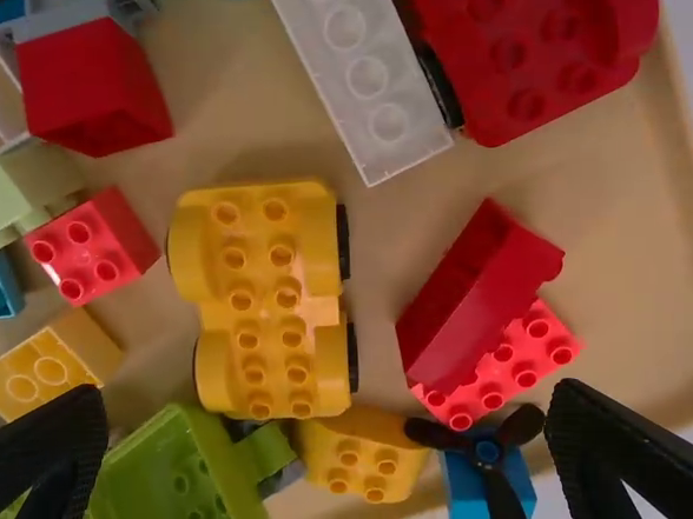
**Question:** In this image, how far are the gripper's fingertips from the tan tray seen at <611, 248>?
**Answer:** 13.8 centimeters

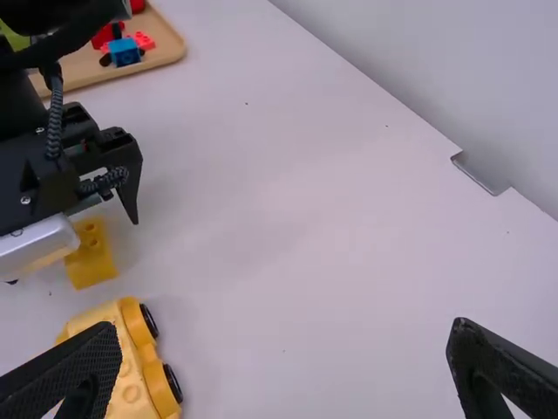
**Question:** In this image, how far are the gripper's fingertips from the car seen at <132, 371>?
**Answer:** 15.5 centimeters

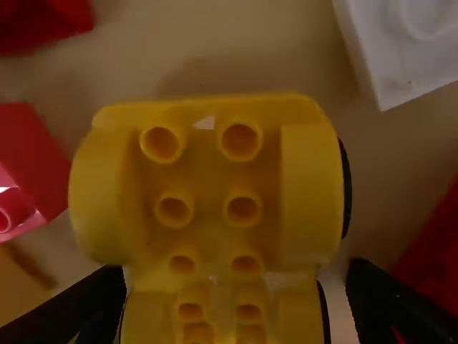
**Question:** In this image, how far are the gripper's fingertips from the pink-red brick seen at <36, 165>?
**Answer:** 7.0 centimeters

